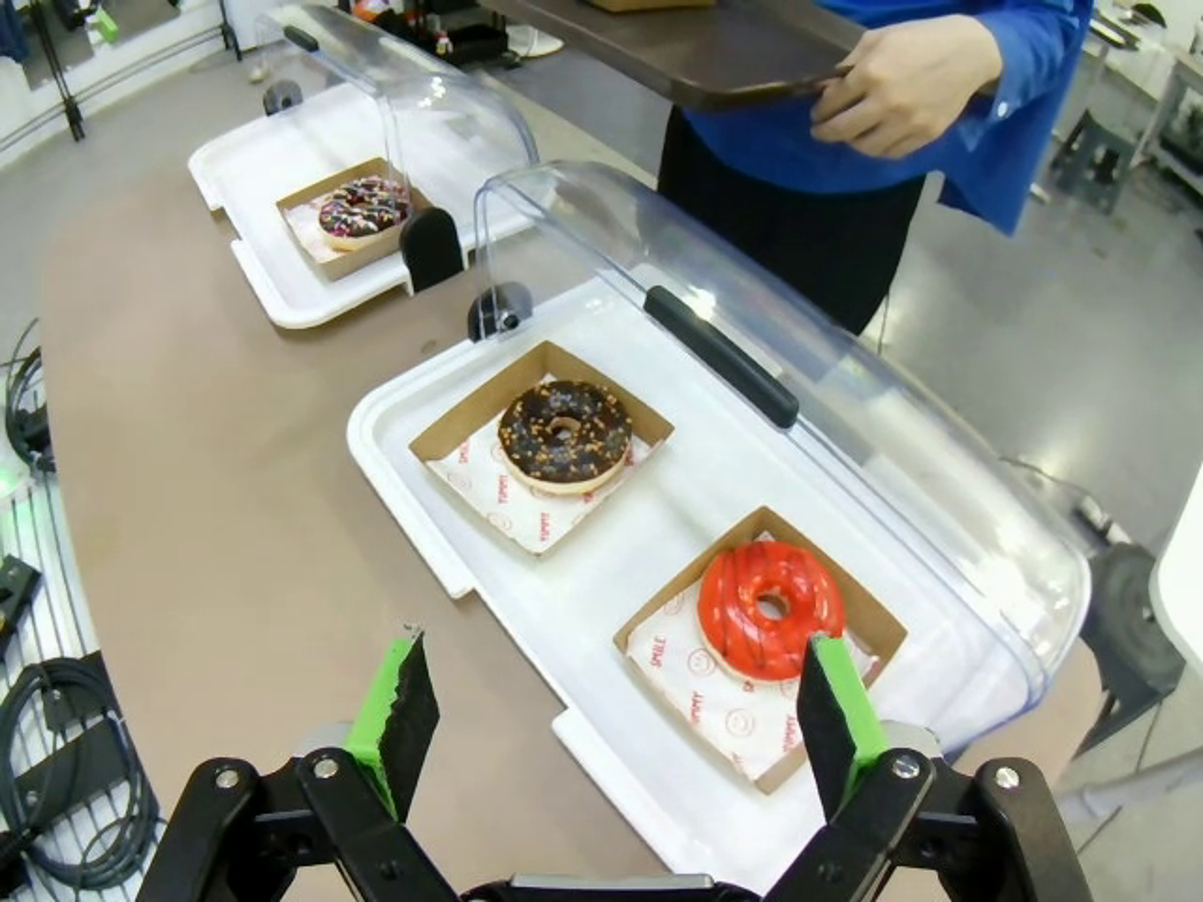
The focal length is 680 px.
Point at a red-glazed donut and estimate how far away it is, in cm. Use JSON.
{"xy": [762, 647], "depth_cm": 38.6}
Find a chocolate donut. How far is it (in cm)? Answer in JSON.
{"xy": [566, 431], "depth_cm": 47.9}
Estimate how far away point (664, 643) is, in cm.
41.8
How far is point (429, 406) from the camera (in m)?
0.508
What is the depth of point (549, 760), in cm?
38.2
